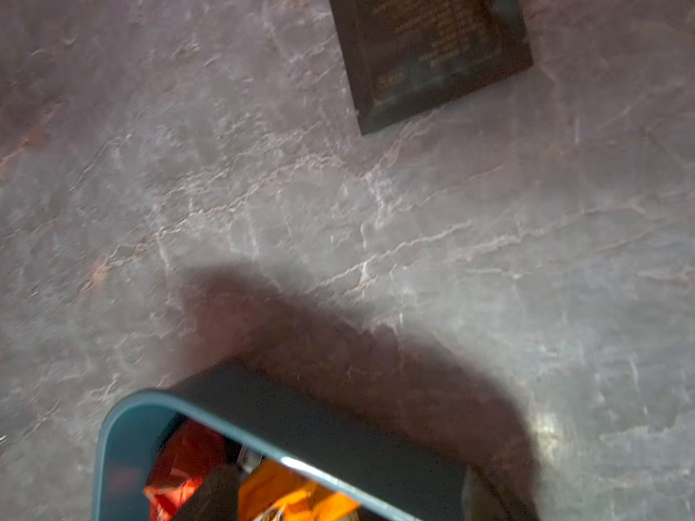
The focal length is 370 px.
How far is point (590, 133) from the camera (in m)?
0.158
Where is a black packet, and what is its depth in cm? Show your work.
Location: (431, 29)
Endpoints: (341, 48), (519, 6)
Span in the image = √((519 − 341)² + (48 − 6)²) = 183 px
Actual span ≈ 8.0 cm
Depth = focal length × actual span / span in the image = 370 × 8.0 / 183 = 16.2 cm
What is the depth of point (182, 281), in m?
0.241
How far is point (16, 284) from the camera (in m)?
0.293
